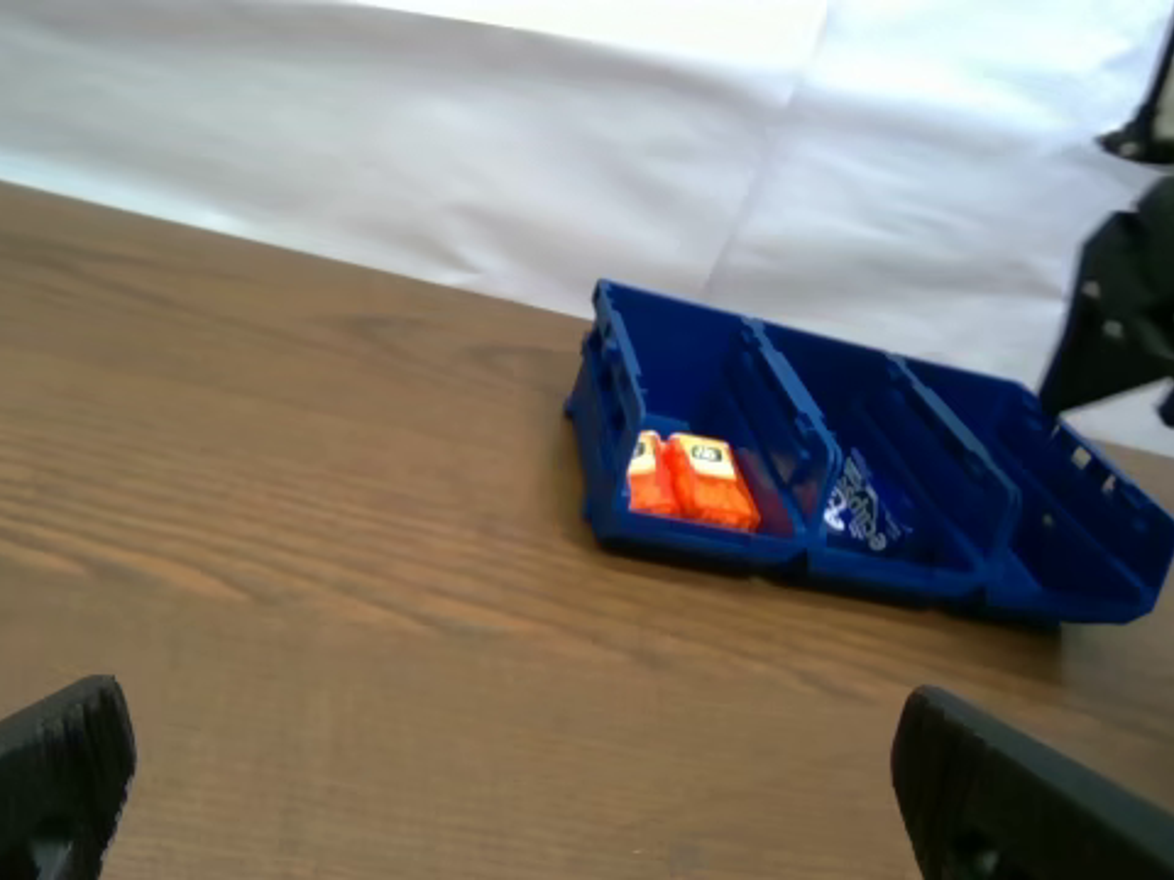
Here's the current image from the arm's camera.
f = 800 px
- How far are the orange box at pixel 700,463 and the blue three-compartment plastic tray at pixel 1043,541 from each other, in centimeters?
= 22.8
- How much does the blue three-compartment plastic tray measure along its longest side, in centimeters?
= 32.0
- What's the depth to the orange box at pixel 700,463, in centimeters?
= 41.7
